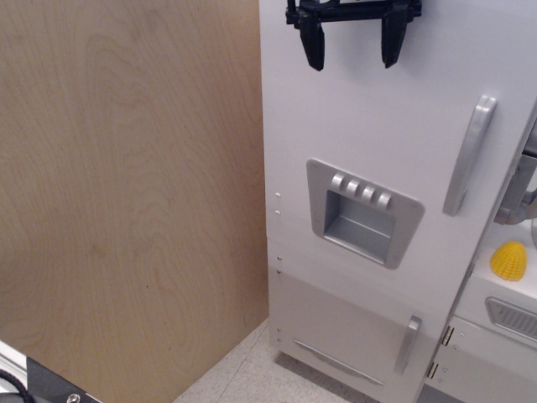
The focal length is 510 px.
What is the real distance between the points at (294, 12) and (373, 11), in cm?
6.0
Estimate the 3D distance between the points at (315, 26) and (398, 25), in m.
0.062
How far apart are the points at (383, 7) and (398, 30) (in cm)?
2.0
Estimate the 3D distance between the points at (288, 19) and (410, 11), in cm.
9.1
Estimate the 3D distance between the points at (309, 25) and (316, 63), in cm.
3.4
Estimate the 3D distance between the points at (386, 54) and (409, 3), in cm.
4.0
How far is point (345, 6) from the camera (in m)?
0.384
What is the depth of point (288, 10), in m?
0.390
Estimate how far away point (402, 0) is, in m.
0.371
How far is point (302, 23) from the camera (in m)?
0.383
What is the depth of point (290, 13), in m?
0.389
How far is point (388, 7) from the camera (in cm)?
37.5
